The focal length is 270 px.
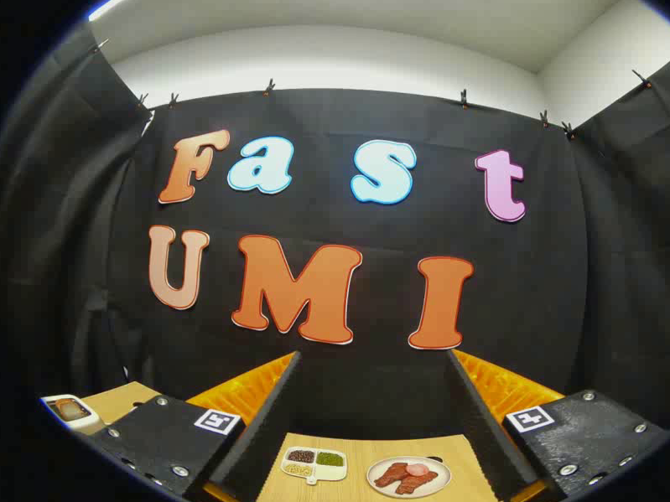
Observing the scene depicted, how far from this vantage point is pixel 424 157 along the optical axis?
0.787 meters

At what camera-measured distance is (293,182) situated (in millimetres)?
844

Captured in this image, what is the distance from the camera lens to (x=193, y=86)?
140.2 centimetres

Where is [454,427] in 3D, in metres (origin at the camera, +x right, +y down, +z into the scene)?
(0.353, 0.672, 0.655)

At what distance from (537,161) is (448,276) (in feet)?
1.968

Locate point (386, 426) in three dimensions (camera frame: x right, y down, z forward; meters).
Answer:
(0.133, 0.637, 0.691)

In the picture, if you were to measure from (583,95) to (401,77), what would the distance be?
4.609ft

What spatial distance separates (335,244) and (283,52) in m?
1.818

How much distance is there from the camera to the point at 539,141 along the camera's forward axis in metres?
0.749

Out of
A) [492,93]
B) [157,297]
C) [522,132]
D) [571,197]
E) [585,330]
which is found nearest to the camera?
[585,330]

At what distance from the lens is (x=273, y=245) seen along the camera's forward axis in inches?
32.38

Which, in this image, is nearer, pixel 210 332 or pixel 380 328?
pixel 380 328

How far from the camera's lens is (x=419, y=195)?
773 mm

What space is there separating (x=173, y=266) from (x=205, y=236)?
200 mm

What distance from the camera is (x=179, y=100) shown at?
3.879ft

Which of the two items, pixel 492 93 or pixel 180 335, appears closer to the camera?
pixel 180 335

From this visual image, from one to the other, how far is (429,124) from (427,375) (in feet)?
3.060

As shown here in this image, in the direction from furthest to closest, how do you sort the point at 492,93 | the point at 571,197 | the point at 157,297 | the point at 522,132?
the point at 492,93, the point at 157,297, the point at 522,132, the point at 571,197

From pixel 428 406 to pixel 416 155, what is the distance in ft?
2.973

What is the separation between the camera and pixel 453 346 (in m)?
0.700

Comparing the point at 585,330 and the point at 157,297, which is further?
the point at 157,297

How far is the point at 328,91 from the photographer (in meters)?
0.897

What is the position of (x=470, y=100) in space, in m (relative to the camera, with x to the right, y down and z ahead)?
(0.534, -0.720, 0.878)
